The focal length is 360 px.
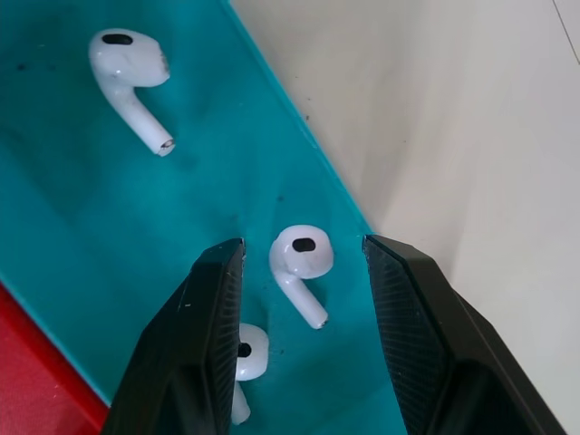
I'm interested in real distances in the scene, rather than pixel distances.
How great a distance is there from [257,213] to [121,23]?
0.067 metres

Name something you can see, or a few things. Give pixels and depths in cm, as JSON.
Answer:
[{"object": "earbuds", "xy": [301, 257], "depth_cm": 10.7}]

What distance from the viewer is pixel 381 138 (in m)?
0.125

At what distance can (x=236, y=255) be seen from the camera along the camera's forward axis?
0.085 metres

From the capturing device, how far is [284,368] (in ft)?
0.399

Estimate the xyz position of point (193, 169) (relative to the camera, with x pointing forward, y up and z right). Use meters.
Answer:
(0.112, 0.015, -0.028)

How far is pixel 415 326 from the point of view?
0.067 meters

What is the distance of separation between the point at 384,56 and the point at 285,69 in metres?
0.036

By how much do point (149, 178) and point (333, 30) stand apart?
0.078 m

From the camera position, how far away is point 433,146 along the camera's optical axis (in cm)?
12.9

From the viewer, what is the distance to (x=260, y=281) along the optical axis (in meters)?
0.119

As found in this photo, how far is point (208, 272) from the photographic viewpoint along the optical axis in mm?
74

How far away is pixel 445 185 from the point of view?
13.1 cm

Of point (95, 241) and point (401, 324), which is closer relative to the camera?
point (401, 324)

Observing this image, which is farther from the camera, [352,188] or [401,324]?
[352,188]

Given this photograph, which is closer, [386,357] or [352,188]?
[386,357]

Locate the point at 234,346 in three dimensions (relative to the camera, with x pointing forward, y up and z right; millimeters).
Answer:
(78, -29, -11)

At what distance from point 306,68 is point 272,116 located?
21mm
